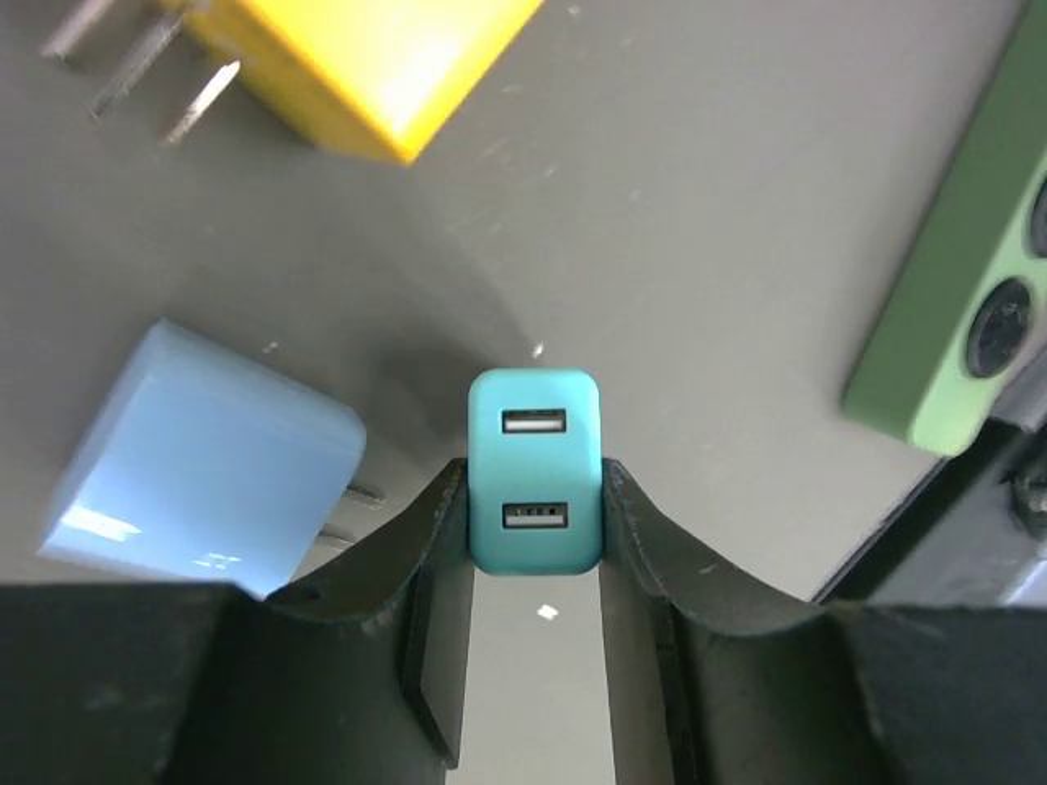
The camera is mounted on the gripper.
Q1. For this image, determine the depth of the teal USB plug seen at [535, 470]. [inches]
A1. ~5.1 inches

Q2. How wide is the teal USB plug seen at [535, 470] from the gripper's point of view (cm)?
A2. ~2.7 centimeters

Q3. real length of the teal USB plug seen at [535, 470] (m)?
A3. ~0.042 meters

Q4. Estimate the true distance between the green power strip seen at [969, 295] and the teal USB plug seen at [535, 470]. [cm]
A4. ~17.4 centimeters

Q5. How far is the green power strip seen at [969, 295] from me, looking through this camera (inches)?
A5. ~8.3 inches

